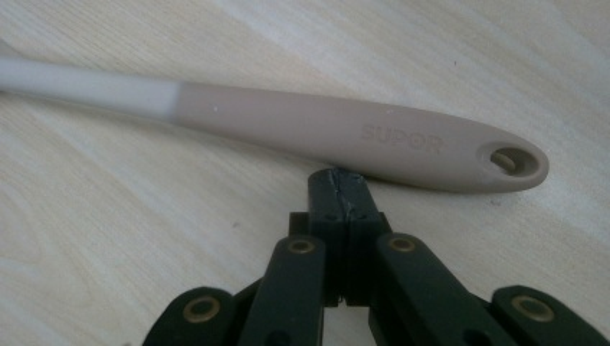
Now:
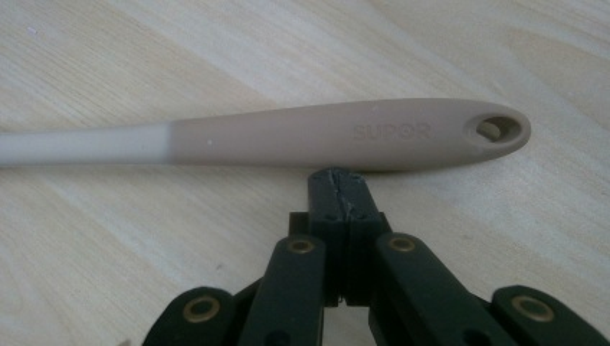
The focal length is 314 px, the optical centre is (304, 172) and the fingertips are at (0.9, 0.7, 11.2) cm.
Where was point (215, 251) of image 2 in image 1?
[231, 209]
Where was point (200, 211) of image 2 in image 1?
[218, 168]
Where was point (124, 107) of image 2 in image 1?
[141, 59]
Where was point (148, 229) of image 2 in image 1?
[164, 185]
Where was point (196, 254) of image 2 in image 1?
[212, 211]
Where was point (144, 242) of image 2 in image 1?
[160, 198]
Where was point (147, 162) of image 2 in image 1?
[151, 116]
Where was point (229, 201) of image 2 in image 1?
[248, 160]
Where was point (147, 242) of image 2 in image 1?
[163, 198]
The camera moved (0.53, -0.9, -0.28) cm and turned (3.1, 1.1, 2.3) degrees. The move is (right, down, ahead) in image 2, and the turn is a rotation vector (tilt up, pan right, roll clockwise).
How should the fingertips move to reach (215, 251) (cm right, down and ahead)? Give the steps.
Match in image 1: (231, 209)
Lens distortion: small
With the camera's turn undone = (231, 209) rotated by (-3.1, -1.1, -2.3) degrees = (226, 230)
Shift in y = 230 - 251 = -21 px
Pixels from centre = 230 - 172 = 58 px
Depth = (focal length * move down - pixels from centre * move ahead) / shift = (314 * (-0.9) - 58 * (-0.28)) / (-21) = (-282.6 - (-16.24)) / (-21) = -266.36 / (-21) = 12.7 cm
Right of the camera = (x - centre x) * depth / focal length = (215 - 304) * 12.7 / 314 = -3.6 cm
Down from the camera = (y - centre y) * depth / focal length = (251 - 172) * 12.7 / 314 = 3.2 cm
Offset = (right, down, depth) - fingertips = (-3.6, 3.2, 12.7) - (0.9, 0.7, 11.2) = (-4.5, 2.5, 1.5) cm
Between the fingers? no
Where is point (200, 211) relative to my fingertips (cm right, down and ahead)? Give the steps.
Match in image 1: (218, 168)
Lens distortion: small
With the camera's turn undone = (218, 168) rotated by (-3.1, -1.1, -2.3) degrees = (212, 189)
Shift in y = 189 - 211 = -22 px
Pixels from centre = 189 - 172 = 17 px
Depth = (focal length * move down - pixels from centre * move ahead) / shift = (314 * (-0.9) - 17 * (-0.28)) / (-22) = (-282.6 - (-4.76)) / (-22) = -277.84 / (-22) = 12.6 cm
Right of the camera = (x - centre x) * depth / focal length = (200 - 304) * 12.6 / 314 = -4.2 cm
Down from the camera = (y - centre y) * depth / focal length = (211 - 172) * 12.6 / 314 = 1.6 cm
Offset = (right, down, depth) - fingertips = (-4.2, 1.6, 12.6) - (0.9, 0.7, 11.2) = (-5.1, 0.9, 1.4) cm
Between the fingers? no
